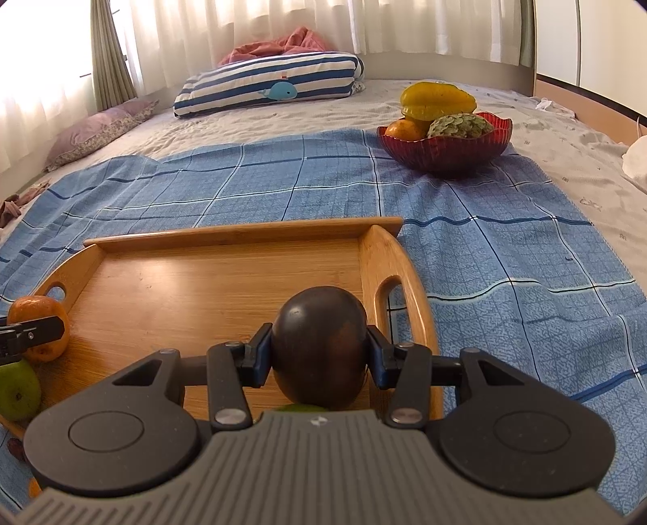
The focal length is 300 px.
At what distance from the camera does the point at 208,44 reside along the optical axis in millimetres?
1231

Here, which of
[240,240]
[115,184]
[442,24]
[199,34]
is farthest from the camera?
[199,34]

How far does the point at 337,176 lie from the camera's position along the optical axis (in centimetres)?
40.8

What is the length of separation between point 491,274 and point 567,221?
17.1 centimetres

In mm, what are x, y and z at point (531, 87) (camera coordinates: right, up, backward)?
(1177, 953, -1173)

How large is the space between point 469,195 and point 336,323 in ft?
1.057

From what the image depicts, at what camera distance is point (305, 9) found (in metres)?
1.145

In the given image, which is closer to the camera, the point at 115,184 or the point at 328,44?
the point at 115,184

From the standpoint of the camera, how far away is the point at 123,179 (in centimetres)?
49.7

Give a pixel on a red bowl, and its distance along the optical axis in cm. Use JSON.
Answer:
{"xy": [445, 151], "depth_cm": 35.6}

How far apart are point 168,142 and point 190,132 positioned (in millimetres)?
81

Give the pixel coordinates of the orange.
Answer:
(37, 307)

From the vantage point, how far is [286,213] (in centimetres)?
34.5

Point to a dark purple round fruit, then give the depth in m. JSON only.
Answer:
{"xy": [319, 347], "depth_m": 0.110}

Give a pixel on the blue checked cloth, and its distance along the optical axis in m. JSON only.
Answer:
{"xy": [505, 250], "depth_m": 0.245}

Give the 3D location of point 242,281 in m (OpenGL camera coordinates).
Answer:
(-0.067, -0.020, -0.253)

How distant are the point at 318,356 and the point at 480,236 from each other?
234 mm

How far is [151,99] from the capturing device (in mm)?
1416

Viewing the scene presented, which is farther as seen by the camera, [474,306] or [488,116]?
[488,116]

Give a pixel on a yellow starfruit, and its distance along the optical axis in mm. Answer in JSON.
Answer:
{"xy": [437, 99], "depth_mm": 391}

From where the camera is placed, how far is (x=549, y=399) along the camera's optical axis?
2.02 inches

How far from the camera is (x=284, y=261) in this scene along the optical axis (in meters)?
0.268
